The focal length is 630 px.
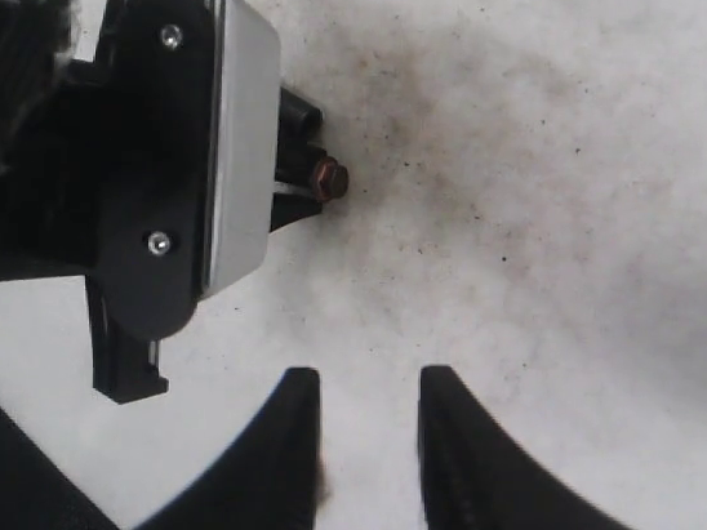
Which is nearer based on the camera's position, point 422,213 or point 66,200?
point 66,200

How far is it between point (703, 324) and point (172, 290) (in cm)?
18.5

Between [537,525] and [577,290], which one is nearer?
[537,525]

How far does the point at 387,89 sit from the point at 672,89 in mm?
108

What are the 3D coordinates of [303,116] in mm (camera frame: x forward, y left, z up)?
(266, 21, 63)

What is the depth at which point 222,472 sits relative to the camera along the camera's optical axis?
0.269ft

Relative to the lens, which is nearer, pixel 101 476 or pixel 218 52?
pixel 218 52

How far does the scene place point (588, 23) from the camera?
225 millimetres

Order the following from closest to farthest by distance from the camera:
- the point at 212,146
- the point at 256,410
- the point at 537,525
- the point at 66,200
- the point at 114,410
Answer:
the point at 537,525
the point at 212,146
the point at 66,200
the point at 256,410
the point at 114,410

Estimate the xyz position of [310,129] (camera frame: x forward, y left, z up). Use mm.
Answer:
(275, 19, 59)

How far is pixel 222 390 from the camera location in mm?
326

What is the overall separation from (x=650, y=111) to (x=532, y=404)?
12.1 cm

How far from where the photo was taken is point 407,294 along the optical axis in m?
0.273

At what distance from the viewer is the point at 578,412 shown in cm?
24.8

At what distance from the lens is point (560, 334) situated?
0.810 feet

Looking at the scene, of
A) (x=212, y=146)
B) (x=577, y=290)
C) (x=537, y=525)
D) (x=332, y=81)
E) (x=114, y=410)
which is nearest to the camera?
(x=537, y=525)

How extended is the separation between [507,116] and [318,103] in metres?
0.085

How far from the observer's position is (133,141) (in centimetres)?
14.1

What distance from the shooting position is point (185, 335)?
33.2 cm

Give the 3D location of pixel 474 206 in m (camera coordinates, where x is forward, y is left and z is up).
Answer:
(0.254, -0.049, 0.024)

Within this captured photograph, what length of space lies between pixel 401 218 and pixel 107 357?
12.6 cm

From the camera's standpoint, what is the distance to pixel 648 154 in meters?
0.223

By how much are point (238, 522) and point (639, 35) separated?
216 millimetres
